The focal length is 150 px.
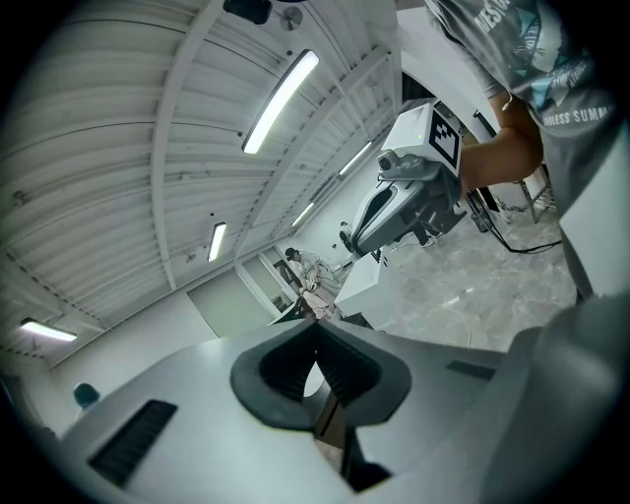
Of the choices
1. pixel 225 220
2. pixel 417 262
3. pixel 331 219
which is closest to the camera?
pixel 417 262

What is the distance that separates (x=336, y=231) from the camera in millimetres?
4770

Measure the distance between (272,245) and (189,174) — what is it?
3.722m

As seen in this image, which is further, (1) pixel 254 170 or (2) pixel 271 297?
(2) pixel 271 297

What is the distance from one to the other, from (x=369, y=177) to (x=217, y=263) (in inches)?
190.59

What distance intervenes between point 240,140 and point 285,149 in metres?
0.822

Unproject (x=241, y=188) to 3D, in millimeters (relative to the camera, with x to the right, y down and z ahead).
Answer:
(-1172, -961, 2088)

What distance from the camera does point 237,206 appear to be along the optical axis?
2396mm

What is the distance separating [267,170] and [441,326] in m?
2.979

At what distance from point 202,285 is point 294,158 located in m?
3.528

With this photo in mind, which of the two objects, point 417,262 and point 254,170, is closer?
point 254,170

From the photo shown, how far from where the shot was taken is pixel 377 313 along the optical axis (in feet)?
5.540

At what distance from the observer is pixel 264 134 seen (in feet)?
3.890

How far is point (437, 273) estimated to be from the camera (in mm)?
1611

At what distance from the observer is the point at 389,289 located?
1652mm

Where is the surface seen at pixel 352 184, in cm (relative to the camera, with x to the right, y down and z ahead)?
(110.1, -198.2, 423.0)

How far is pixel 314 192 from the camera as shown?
4040 mm

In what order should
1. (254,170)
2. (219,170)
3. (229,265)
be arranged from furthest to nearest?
(229,265) → (254,170) → (219,170)

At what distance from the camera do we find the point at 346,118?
7.156ft

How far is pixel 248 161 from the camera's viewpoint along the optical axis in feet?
5.682

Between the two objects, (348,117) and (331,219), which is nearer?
(348,117)

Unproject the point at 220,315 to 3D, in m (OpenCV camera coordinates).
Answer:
(-2.313, 1.580, 3.029)

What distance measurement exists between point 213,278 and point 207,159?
309.7cm
